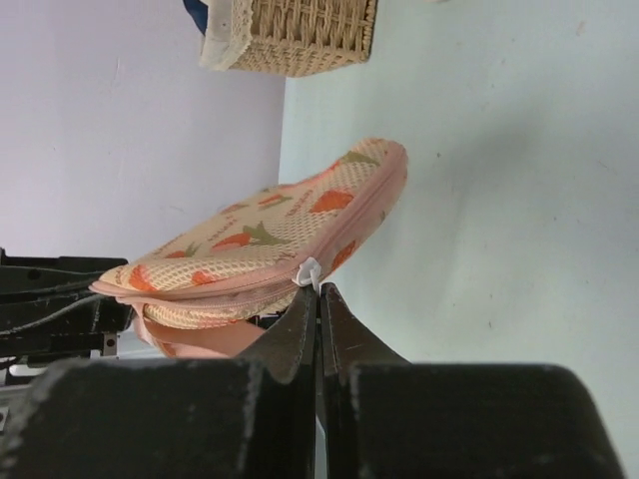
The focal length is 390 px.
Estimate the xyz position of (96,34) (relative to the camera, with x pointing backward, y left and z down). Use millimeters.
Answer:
(-733, 432, -395)

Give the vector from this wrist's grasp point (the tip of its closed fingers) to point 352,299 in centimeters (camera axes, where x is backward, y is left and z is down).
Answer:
(-33.6, -3.7, 5.5)

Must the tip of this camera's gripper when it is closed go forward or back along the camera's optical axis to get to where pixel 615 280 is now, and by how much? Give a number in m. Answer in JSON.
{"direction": "forward", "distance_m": 0.041}

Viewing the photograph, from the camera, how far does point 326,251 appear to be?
0.482ft

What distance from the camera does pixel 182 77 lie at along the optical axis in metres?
0.798

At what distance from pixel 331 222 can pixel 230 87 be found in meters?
0.773

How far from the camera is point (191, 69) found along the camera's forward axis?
799 millimetres

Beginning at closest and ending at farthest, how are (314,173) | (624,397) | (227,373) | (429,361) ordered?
(227,373) → (624,397) → (429,361) → (314,173)

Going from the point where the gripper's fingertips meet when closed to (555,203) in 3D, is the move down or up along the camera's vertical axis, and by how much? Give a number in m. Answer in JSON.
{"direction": "up", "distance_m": 0.039}

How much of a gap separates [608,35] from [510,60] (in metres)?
0.064

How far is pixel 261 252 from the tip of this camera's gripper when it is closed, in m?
0.033

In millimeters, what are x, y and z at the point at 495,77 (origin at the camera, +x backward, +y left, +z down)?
(-267, -118, -114)

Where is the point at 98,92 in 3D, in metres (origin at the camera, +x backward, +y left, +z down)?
(-0.758, 0.443, -0.294)

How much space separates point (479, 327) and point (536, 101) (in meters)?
0.154

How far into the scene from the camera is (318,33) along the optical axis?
42.5 cm

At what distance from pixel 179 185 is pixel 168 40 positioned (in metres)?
0.290

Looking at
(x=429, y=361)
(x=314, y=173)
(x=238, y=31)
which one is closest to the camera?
(x=429, y=361)

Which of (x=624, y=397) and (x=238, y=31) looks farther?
(x=238, y=31)

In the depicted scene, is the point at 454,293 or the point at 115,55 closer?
the point at 454,293

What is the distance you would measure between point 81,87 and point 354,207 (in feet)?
2.658

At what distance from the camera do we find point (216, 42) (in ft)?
1.331

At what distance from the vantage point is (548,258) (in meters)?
0.226

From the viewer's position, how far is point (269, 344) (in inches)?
3.31

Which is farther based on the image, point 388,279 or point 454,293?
point 388,279

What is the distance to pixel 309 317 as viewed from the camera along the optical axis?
0.333 feet

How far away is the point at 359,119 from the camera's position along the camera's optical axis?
475mm

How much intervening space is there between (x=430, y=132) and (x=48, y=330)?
1.098 feet
